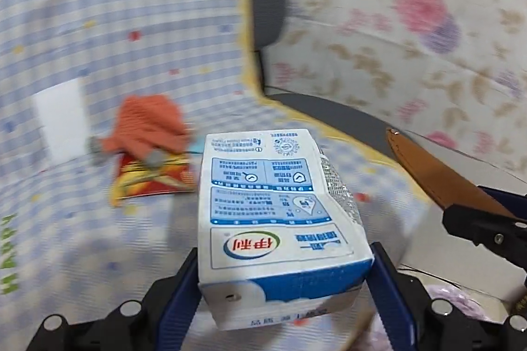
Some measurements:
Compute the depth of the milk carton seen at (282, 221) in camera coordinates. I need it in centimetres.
That's 11.7 cm.
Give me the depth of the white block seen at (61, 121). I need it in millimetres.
Somewhere near 271 mm.
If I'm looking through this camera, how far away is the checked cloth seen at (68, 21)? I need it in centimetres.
Approximately 24.9 cm.
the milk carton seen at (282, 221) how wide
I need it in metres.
roughly 0.068 m
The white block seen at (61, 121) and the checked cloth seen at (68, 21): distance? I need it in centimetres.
~13.6 cm
